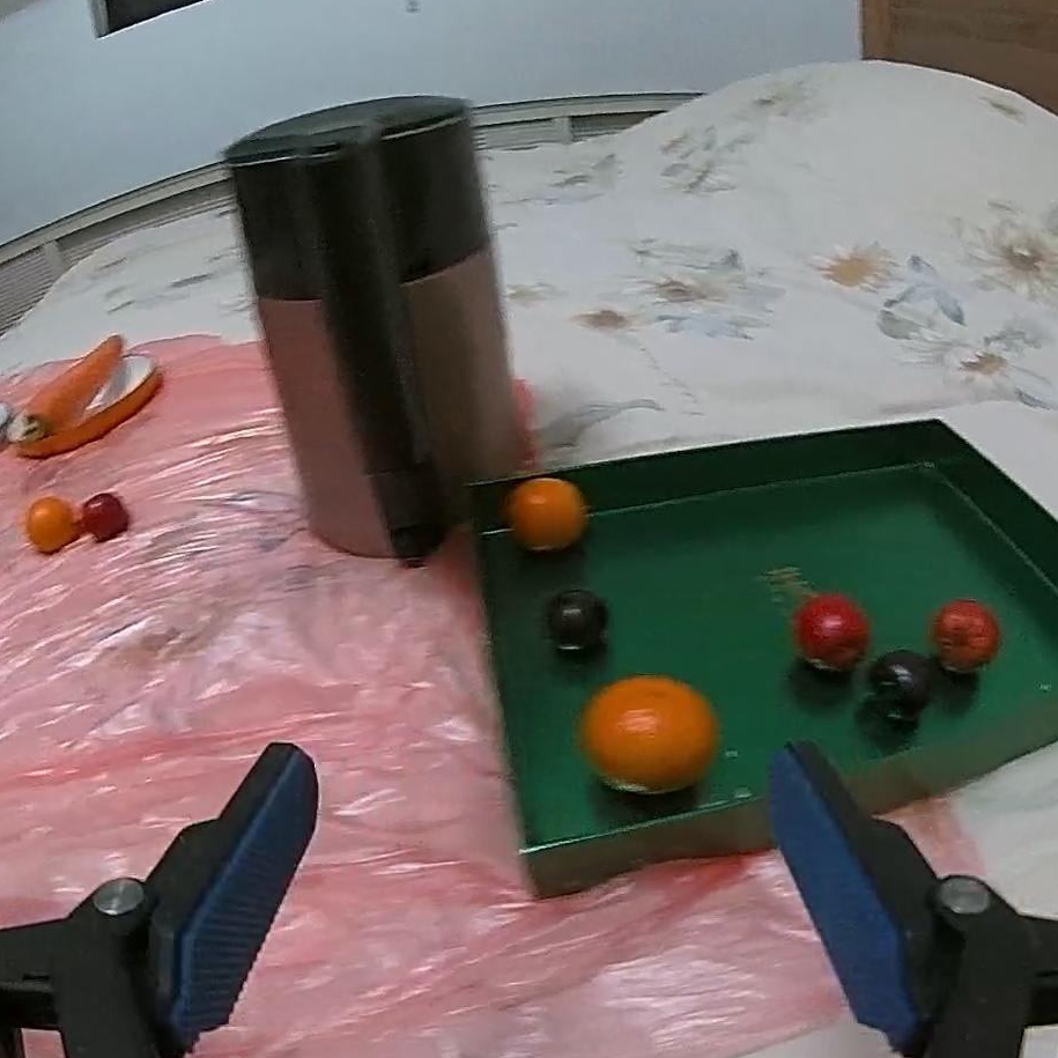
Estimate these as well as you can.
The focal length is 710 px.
Operator: To grasp the small orange at [649, 731], what opening width is needed?
1) 0.289 m
2) 0.159 m
3) 0.087 m
4) 0.048 m
Robot: 4
